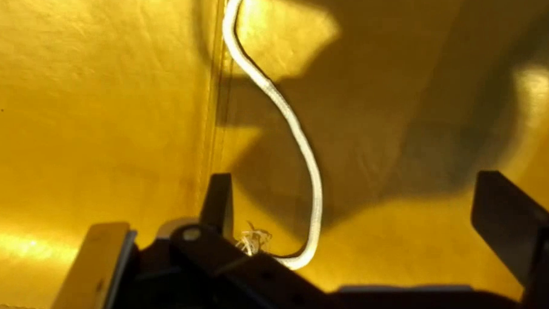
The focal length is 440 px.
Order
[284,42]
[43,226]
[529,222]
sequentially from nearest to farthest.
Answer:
[529,222] → [284,42] → [43,226]

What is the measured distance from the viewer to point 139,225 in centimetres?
30.0

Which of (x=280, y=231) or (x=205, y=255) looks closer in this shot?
(x=205, y=255)

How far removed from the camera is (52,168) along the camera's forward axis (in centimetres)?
29.0

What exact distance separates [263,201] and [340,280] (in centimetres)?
7.3

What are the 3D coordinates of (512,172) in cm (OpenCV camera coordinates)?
(13.7, 1.1, 25.6)

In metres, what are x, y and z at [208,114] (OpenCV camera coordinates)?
(-0.040, -0.024, 0.268)

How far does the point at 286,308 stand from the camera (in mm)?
83

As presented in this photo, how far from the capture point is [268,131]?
26.9 cm

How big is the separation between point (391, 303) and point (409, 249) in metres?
0.201

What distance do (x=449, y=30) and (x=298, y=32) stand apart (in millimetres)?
82

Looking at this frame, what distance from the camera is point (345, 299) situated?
9.4 centimetres

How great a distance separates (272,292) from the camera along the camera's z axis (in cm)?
8.6

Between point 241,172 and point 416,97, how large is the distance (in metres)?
0.114

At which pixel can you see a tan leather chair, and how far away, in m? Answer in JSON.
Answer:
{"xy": [69, 123], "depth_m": 0.278}

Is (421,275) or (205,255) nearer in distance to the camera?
(205,255)

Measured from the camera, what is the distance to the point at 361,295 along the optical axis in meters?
0.097

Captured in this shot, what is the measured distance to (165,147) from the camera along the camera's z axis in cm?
27.9

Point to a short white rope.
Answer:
[284,109]

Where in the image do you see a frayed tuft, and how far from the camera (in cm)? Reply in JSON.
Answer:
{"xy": [252, 240], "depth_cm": 29.3}
